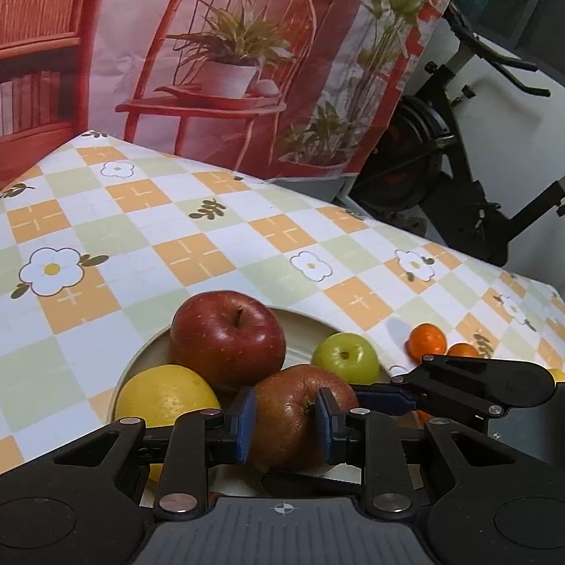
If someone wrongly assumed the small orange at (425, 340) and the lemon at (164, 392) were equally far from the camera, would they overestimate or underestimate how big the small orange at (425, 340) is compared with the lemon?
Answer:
underestimate
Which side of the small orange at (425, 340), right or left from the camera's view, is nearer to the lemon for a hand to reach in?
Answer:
left
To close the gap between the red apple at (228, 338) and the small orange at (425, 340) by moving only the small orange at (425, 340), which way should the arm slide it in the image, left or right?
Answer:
left
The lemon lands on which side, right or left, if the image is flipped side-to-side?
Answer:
right
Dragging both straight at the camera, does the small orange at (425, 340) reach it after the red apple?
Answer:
yes
